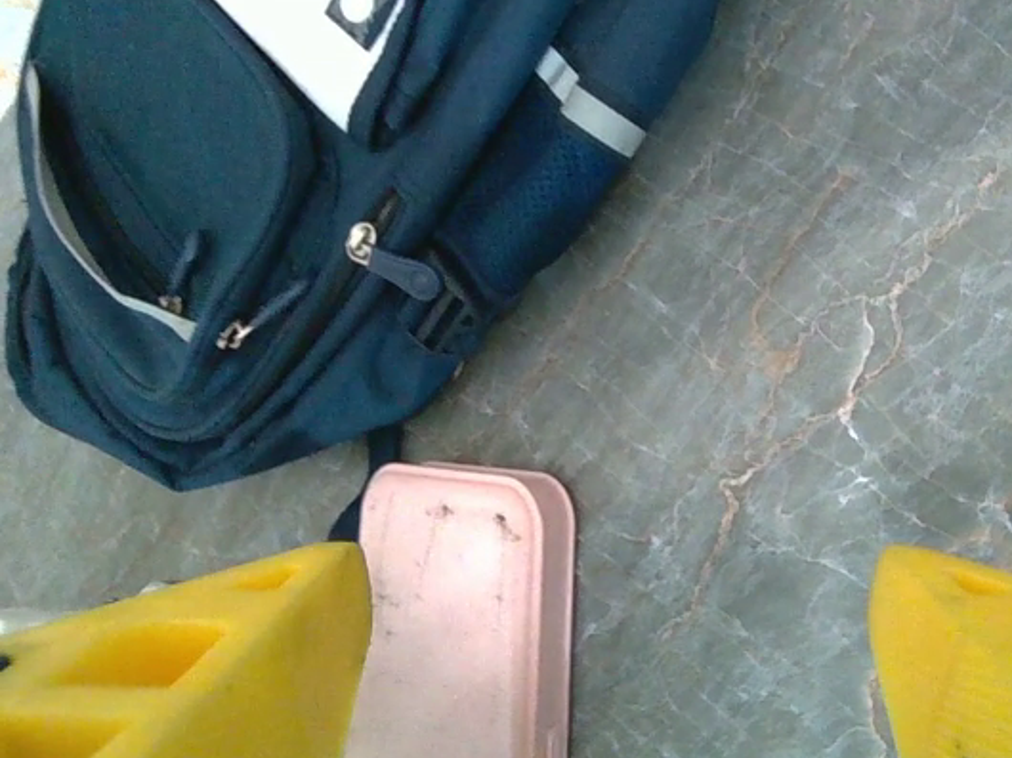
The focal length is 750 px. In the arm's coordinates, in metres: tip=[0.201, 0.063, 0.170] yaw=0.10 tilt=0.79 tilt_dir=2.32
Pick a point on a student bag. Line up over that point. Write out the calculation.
Student bag: at (289, 134)
Spot straight below the gripper: (893, 478)
Offset right in the image ~ -0.185 m
Offset up in the image ~ 0.119 m
Image right, in the arm's axes = (cos(yaw), sin(yaw)) = (cos(0.10), sin(0.10)) = (0.995, 0.100)
Image up, in the arm's axes = (-sin(yaw), cos(yaw)) = (-0.100, 0.995)
Move = offset right * image right + offset up * image up = -0.185 * (0.995, 0.100) + 0.119 * (-0.100, 0.995) = (-0.196, 0.100) m
Target = tip + move = (0.201, 0.063) + (-0.196, 0.100) = (0.005, 0.163) m
Length of the move = sqrt((-0.196)**2 + 0.100**2) = 0.220 m
Lined up already (within 0.02 m)? 0.220 >= 0.02, so no
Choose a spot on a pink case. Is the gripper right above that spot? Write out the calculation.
Pink case: at (468, 613)
Spot straight below the gripper: (893, 478)
Offset right in the image ~ -0.143 m
Offset up in the image ~ -0.051 m
Image right, in the arm's axes = (cos(yaw), sin(yaw)) = (cos(0.10), sin(0.10)) = (0.995, 0.100)
Image up, in the arm's axes = (-sin(yaw), cos(yaw)) = (-0.100, 0.995)
Move = offset right * image right + offset up * image up = -0.143 * (0.995, 0.100) + (-0.051) * (-0.100, 0.995) = (-0.137, -0.065) m
Target = tip + move = (0.201, 0.063) + (-0.137, -0.065) = (0.064, -0.002) m
Length of the move = sqrt((-0.137)**2 + (-0.065)**2) = 0.152 m
Lined up (within 0.02 m)? 0.152 >= 0.02, so no
